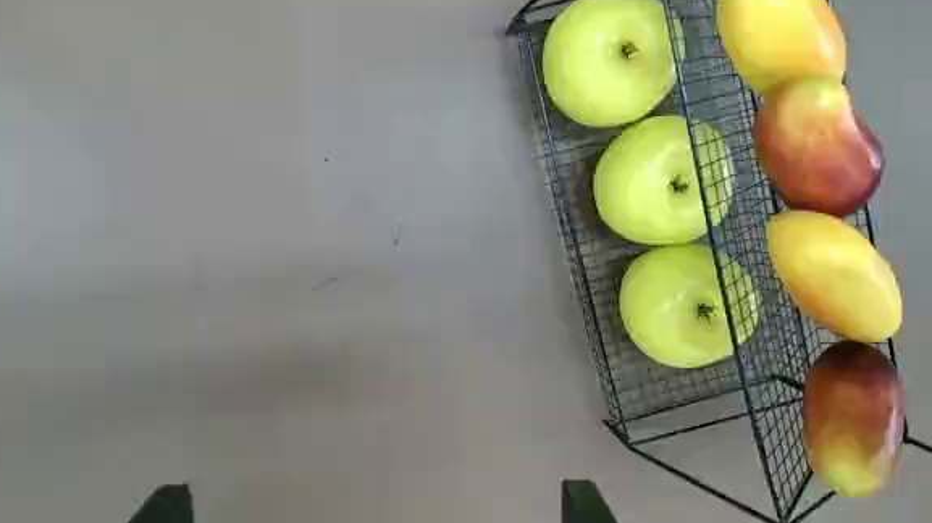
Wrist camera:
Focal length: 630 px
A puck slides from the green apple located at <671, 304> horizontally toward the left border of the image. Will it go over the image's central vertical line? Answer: yes
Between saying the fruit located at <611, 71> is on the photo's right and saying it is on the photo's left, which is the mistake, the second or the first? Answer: the second
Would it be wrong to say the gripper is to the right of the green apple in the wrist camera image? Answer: yes
